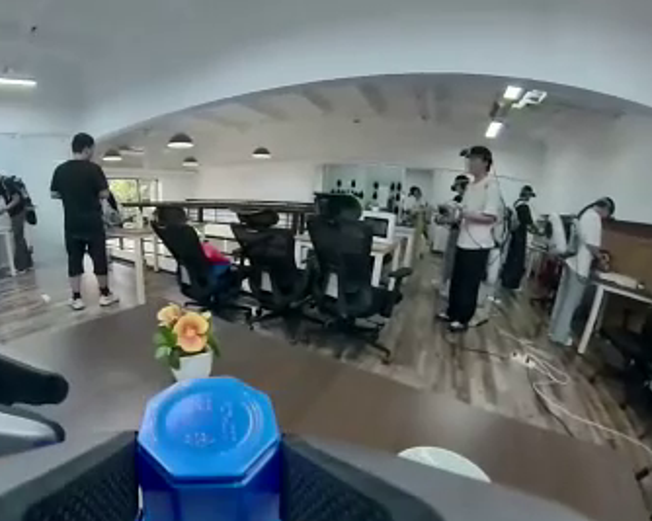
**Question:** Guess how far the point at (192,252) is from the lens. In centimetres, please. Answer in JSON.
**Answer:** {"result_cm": 183.7}

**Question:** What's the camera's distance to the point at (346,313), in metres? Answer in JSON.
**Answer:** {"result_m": 1.924}

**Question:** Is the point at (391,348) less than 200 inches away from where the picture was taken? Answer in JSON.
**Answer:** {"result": true}

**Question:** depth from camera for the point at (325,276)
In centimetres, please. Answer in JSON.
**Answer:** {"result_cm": 202.4}

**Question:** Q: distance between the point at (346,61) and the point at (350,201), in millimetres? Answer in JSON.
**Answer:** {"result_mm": 1467}

